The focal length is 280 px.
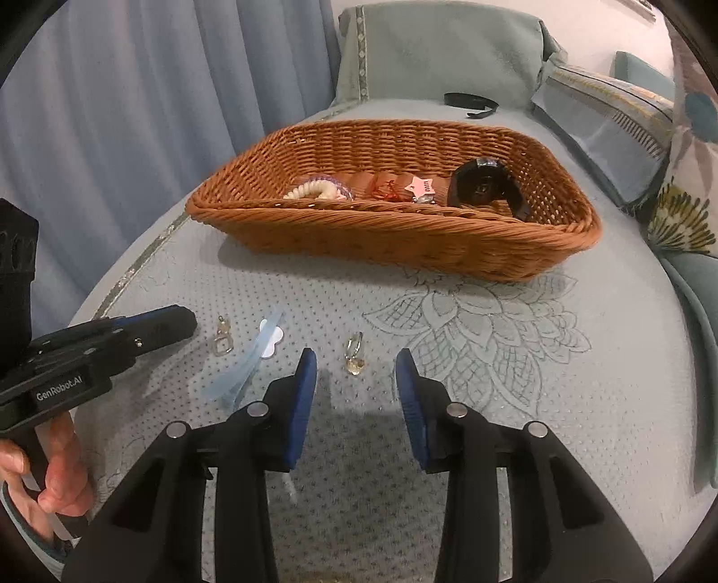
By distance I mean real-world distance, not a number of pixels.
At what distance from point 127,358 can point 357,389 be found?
0.404ft

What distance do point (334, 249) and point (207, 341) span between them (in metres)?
0.109

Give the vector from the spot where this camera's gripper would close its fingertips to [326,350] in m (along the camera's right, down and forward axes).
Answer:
(-0.019, -0.003, 0.024)

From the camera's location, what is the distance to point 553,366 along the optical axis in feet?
0.410

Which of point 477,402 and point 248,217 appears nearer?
point 477,402

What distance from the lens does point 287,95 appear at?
2.229 ft

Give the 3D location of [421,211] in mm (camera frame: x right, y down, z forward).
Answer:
(31, -40, 130)

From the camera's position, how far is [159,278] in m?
0.229

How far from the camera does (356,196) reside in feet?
0.772

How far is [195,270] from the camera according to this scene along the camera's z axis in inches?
8.84

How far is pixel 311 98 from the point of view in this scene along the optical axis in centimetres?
80.5

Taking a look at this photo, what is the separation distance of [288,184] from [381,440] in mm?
265

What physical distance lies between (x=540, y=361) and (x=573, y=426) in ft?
0.145

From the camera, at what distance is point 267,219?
0.482 feet

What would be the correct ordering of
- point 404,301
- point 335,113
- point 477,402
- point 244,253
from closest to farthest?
point 477,402 < point 404,301 < point 244,253 < point 335,113

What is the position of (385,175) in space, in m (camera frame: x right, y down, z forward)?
(0.029, -0.119, 0.266)

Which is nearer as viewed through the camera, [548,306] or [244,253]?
[548,306]

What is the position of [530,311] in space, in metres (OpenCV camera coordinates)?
(0.111, 0.013, 0.152)

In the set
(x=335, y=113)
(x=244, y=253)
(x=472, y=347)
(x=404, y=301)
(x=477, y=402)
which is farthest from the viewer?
(x=335, y=113)

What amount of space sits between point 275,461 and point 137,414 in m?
0.153

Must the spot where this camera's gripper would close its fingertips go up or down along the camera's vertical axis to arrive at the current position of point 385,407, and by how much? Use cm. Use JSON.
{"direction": "down", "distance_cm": 2.1}

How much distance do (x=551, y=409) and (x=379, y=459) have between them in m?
0.093

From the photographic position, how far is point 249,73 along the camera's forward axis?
20.67 inches

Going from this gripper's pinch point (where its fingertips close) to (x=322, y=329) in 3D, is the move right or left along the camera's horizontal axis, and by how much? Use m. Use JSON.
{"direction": "left", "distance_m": 0.022}

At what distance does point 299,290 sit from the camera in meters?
0.188

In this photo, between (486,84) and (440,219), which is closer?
(440,219)

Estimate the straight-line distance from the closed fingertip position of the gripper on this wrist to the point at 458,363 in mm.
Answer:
53
